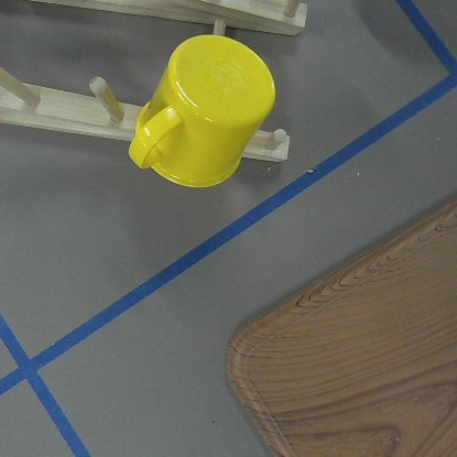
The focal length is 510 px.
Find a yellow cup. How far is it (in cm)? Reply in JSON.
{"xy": [211, 101], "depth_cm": 28.3}
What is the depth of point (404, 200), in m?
0.386
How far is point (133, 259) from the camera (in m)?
0.393
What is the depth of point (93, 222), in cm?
39.6
